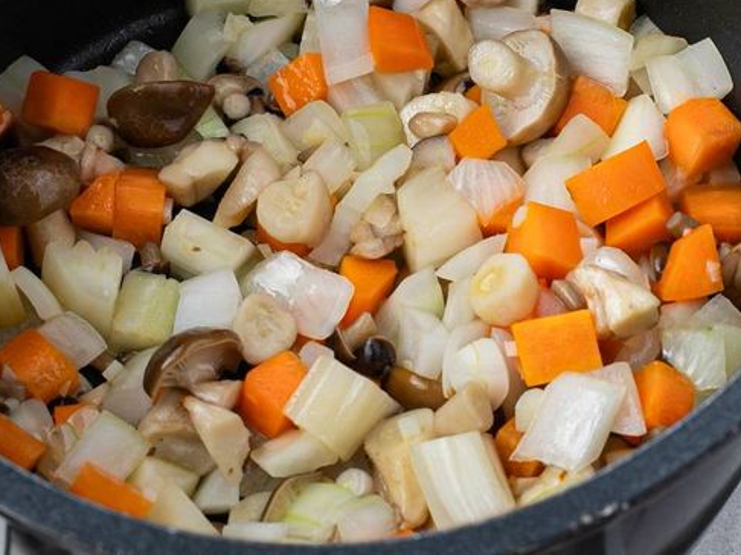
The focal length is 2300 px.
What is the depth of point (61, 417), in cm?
46.8
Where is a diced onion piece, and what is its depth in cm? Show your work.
Position in the image: (360, 203)
Edge pixels: (317, 261), (404, 145)
Size in pixels = sqrt((404 - 317)^2 + (261 - 145)^2) = 145 px
Physical size ≈ 3.1 cm
Depth = focal length * physical size / size in pixels = 2300 * 3.1 / 145 = 49.2 cm
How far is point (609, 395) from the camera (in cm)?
44.7
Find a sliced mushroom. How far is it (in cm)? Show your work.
Position in the image: (537, 95)
Edge pixels: (519, 144), (546, 35)
Size in pixels = sqrt((546 - 519)^2 + (144 - 35)^2) = 112 px
Physical size ≈ 2.4 cm
Depth = focal length * physical size / size in pixels = 2300 * 2.4 / 112 = 49.3 cm
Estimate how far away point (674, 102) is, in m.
0.496
